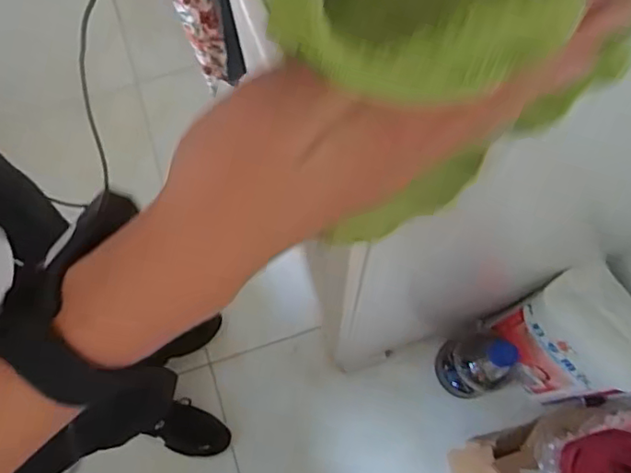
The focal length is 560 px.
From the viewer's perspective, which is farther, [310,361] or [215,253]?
[310,361]

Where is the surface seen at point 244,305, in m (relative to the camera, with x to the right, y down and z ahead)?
(-0.158, 0.154, 1.244)

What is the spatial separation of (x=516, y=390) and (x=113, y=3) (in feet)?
4.51

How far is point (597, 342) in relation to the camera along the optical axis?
0.88m

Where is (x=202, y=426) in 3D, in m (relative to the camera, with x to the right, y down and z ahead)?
(-0.232, 0.392, 1.161)

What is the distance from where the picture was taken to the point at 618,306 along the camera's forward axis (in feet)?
2.83

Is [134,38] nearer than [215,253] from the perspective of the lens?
No

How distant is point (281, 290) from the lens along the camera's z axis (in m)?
1.24

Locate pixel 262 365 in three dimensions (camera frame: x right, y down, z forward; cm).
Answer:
(-11.7, 28.5, 124.3)

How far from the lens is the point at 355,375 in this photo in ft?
4.01

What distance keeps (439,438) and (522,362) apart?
23.4cm

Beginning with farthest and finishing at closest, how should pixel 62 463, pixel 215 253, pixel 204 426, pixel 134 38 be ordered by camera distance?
pixel 134 38
pixel 204 426
pixel 62 463
pixel 215 253

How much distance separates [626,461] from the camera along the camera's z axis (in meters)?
0.75

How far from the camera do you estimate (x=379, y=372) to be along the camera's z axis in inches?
47.87

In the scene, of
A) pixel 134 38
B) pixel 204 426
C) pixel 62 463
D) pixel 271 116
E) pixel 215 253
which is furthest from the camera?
pixel 134 38

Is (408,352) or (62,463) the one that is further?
(408,352)

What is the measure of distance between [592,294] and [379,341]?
47.4 centimetres

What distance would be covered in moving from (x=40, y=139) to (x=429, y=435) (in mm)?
1343

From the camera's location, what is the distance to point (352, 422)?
1219mm

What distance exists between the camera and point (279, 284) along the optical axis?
4.060 ft

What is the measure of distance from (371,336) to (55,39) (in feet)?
4.15

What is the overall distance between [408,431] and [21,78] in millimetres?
1465

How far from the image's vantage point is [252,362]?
124.2 centimetres
